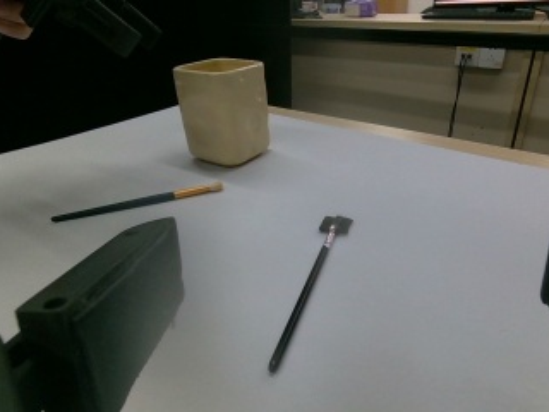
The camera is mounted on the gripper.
Input: Which is safer from a crop that removes the top part of the photo, the cup near (220, 83) or the gold-handled brush near (182, 193)?
Output: The gold-handled brush.
Input: Which way should the camera pan to bring the gold-handled brush near (182, 193) to the middle of the frame: left or right?
Output: Left.
